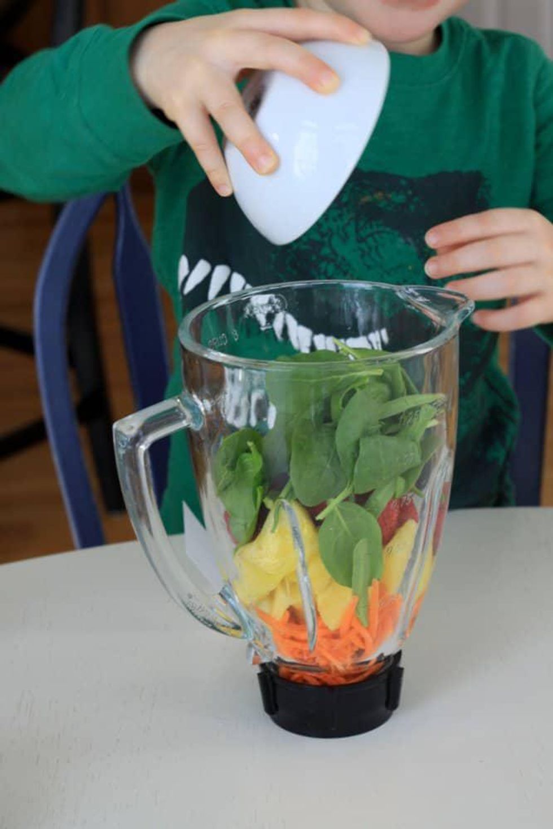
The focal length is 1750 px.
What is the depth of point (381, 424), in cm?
83.9
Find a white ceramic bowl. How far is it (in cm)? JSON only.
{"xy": [309, 137], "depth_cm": 91.2}
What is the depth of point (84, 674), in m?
0.929
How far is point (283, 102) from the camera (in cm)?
92.7
